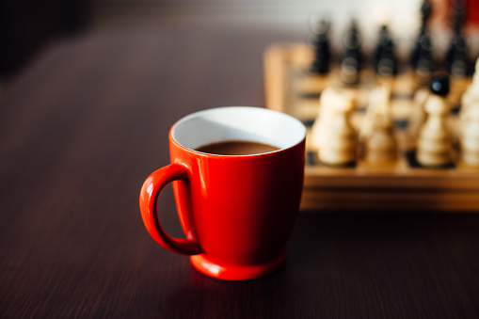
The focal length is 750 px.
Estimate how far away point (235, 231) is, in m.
0.448
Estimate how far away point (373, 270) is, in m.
0.475
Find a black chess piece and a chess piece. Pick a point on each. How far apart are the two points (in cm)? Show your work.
Black chess piece: at (352, 55), depth ~ 80.5 cm
Chess piece: at (435, 127), depth ~ 56.0 cm
Gap across the image ~ 9.1 cm
Depth gap = 80.5 - 56.0 = 24.5 cm
Straight-line distance = sqrt(gap across the image**2 + depth gap**2) = sqrt(9.1**2 + 24.5**2) = 26.1 cm
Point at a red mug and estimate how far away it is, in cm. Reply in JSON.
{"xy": [231, 191], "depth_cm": 43.6}
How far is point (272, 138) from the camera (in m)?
0.483
